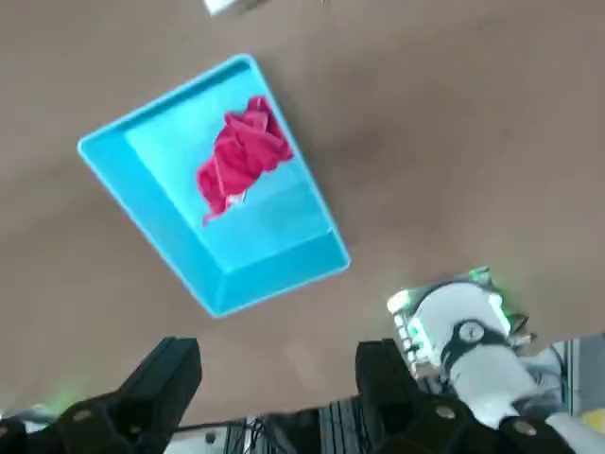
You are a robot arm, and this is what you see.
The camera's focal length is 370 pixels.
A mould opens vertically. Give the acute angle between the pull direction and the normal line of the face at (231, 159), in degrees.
Approximately 5 deg.
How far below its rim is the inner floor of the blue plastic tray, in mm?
Approximately 100 millimeters.
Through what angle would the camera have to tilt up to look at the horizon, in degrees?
Approximately 60 deg.
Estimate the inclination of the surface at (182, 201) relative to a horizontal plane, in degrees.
Approximately 2 deg.
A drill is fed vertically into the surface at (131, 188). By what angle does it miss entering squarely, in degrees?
Approximately 89 deg.
